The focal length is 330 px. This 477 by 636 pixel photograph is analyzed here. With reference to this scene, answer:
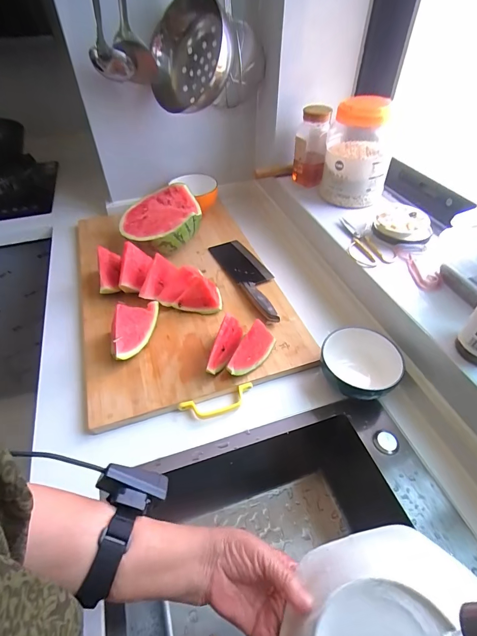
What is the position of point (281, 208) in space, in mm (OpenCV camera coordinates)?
(126, -322, 980)

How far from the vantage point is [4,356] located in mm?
1155

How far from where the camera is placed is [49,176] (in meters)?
1.062

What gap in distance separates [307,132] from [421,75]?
30.0cm

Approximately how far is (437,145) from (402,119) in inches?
6.82

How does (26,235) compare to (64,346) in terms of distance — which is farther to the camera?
(26,235)

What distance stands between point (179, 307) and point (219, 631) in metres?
0.518

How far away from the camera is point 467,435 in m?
0.470

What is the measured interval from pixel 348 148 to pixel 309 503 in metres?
0.743

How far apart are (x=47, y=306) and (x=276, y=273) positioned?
72.3 cm

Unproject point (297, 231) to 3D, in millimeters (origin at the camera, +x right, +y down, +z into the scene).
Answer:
(179, -262, 1016)

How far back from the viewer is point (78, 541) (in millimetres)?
296

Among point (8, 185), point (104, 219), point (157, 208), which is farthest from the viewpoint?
point (8, 185)

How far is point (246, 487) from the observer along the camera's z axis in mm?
584

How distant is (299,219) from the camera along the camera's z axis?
3.142 feet

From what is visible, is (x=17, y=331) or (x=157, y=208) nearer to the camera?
(x=157, y=208)

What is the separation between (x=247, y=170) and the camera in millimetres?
1040

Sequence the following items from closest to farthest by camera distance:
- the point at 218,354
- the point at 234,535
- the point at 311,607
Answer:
the point at 311,607
the point at 234,535
the point at 218,354

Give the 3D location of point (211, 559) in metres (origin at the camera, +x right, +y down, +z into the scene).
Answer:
(-0.027, 0.236, 0.327)

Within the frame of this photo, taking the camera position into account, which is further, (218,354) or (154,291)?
(154,291)

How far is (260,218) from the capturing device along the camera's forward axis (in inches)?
42.46

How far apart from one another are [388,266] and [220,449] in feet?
1.440

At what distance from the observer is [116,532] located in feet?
1.019
